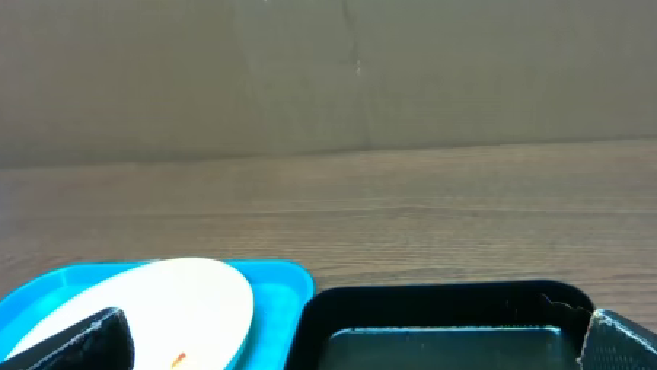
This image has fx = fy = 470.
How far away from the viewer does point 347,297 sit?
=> 0.337m.
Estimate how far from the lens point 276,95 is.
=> 0.657m.
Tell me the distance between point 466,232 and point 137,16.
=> 0.530m.
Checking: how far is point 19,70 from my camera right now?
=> 0.779m.
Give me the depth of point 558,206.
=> 0.450m.
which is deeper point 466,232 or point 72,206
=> Point 72,206.
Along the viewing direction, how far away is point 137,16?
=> 0.659m.
